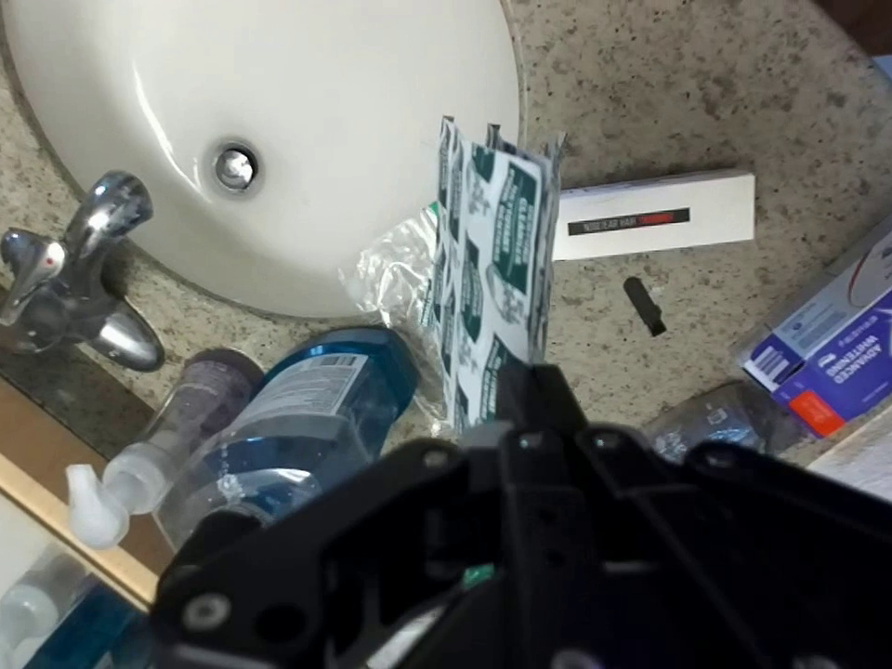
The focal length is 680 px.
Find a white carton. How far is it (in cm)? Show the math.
Location: (653, 217)
Endpoints: (648, 180), (657, 250)
Size in pixels = sqrt((657 - 648)^2 + (250 - 180)^2) = 71 px
Physical size: about 4.5 cm
Depth = focal length * physical size / size in pixels = 680 * 4.5 / 71 = 43.1 cm
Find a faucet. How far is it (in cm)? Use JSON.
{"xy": [83, 279], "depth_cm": 48.1}
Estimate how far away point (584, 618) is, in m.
0.076
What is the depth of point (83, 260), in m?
0.465
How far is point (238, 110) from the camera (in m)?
0.508
